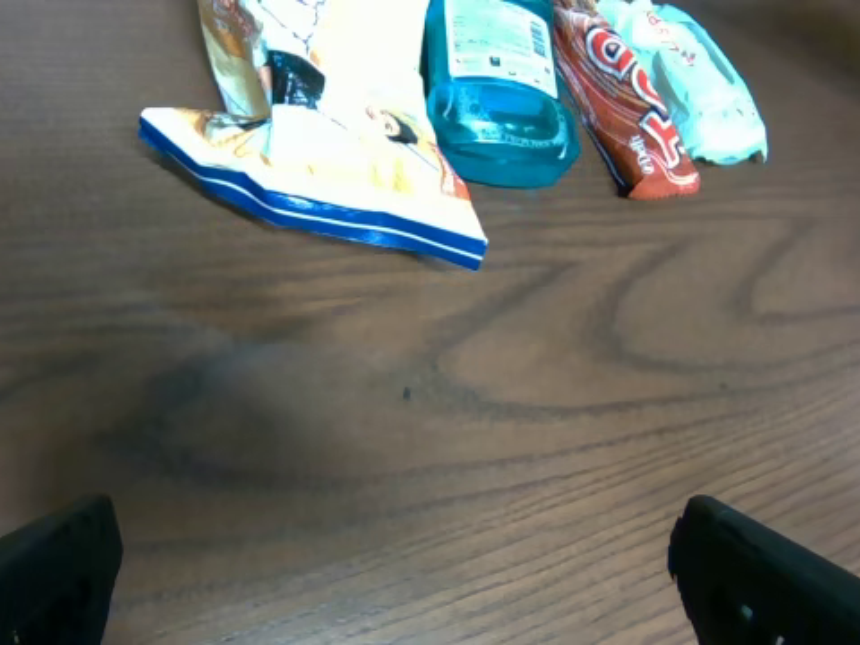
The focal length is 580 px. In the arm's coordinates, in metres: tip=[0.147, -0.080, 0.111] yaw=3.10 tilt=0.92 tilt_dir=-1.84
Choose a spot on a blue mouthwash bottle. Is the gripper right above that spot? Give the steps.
Blue mouthwash bottle: pixel (498, 115)
Where the gripper would land: (287, 562)
Gap right in the image ~ 0.076 m
Gap up in the image ~ 0.192 m
Image right, in the arm's axes = (cos(yaw), sin(yaw)) = (cos(3.10), sin(3.10)) = (-0.999, 0.042)
Image up, in the arm's axes = (-sin(yaw), cos(yaw)) = (-0.042, -0.999)
Move = gap right * image right + gap up * image up = 0.076 * (-0.999, 0.042) + 0.192 * (-0.042, -0.999) = (-0.084, -0.189) m
New position = tip + move = (0.147, -0.080) + (-0.084, -0.189) = (0.063, -0.269) m
Distance to move = sqrt((-0.084)**2 + (-0.189)**2) = 0.207 m
Lined up (within 0.02 m)? 0.207 >= 0.02, so no
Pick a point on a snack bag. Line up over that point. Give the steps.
Snack bag: pixel (319, 154)
Where the gripper would land: (287, 562)
Gap right in the image ~ -0.008 m (measured parallel to the ground, though from here the point appears right of the landing spot)
Gap up in the image ~ 0.126 m
Image right, in the arm's axes = (cos(yaw), sin(yaw)) = (cos(3.10), sin(3.10)) = (-0.999, 0.042)
Image up, in the arm's axes = (-sin(yaw), cos(yaw)) = (-0.042, -0.999)
Move = gap right * image right + gap up * image up = -0.008 * (-0.999, 0.042) + 0.126 * (-0.042, -0.999) = (0.003, -0.126) m
New position = tip + move = (0.147, -0.080) + (0.003, -0.126) = (0.150, -0.206) m
Distance to move = sqrt(0.003**2 + (-0.126)**2) = 0.126 m
Lined up before the move (within 0.02 m)? 0.126 >= 0.02, so no
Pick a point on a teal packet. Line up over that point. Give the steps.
Teal packet: pixel (701, 86)
Where the gripper would land: (287, 562)
Gap right in the image ~ 0.216 m
Gap up in the image ~ 0.262 m
Image right, in the arm's axes = (cos(yaw), sin(yaw)) = (cos(3.10), sin(3.10)) = (-0.999, 0.042)
Image up, in the arm's axes = (-sin(yaw), cos(yaw)) = (-0.042, -0.999)
Move = gap right * image right + gap up * image up = 0.216 * (-0.999, 0.042) + 0.262 * (-0.042, -0.999) = (-0.227, -0.253) m
New position = tip + move = (0.147, -0.080) + (-0.227, -0.253) = (-0.080, -0.333) m
Distance to move = sqrt((-0.227)**2 + (-0.253)**2) = 0.340 m
Lined up before the move (within 0.02 m)? 0.340 >= 0.02, so no
